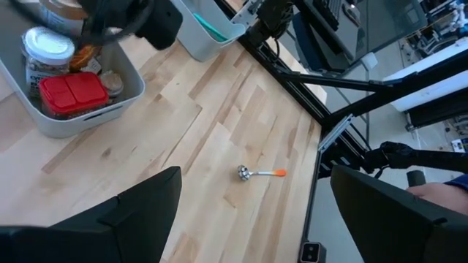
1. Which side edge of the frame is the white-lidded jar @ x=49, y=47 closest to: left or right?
Left.
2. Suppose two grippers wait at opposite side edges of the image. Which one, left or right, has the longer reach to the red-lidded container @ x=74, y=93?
Right.
